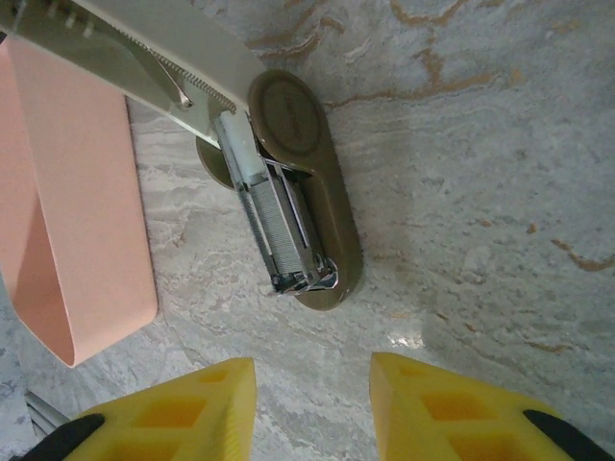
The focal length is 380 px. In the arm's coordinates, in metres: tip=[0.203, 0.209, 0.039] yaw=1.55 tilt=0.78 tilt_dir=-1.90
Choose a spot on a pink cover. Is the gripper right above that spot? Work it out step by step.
Pink cover: pixel (75, 263)
Going straight down, the gripper lands at: (370, 335)
Error right in the picture ≈ -0.122 m
Error up in the picture ≈ 0.007 m
Picture right, in the arm's axes = (cos(yaw), sin(yaw)) = (cos(1.55), sin(1.55)) = (0.021, 1.000)
Picture up, in the arm's axes = (-sin(yaw), cos(yaw)) = (-1.000, 0.021)
Move = error right × picture right + error up × picture up = -0.122 × (0.021, 1.000) + 0.007 × (-1.000, 0.021) = (-0.010, -0.122) m
New position = tip + move = (0.203, 0.209) + (-0.010, -0.122) = (0.193, 0.087) m
Distance to move = √((-0.010)² + (-0.122)²) = 0.122 m
Lined up (within 0.02 m)? 0.122 ≥ 0.02, so no
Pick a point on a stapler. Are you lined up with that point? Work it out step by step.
Stapler: pixel (257, 120)
Going straight down, the gripper lands at: (370, 335)
Error right in the picture ≈ -0.014 m
Error up in the picture ≈ 0.061 m
Picture right, in the arm's axes = (cos(yaw), sin(yaw)) = (cos(1.55), sin(1.55)) = (0.021, 1.000)
Picture up, in the arm's axes = (-sin(yaw), cos(yaw)) = (-1.000, 0.021)
Move = error right × picture right + error up × picture up = -0.014 × (0.021, 1.000) + 0.061 × (-1.000, 0.021) = (-0.061, -0.013) m
New position = tip + move = (0.203, 0.209) + (-0.061, -0.013) = (0.142, 0.196) m
Distance to move = √((-0.061)² + (-0.013)²) = 0.062 m
Lined up (within 0.02 m)? 0.062 ≥ 0.02, so no
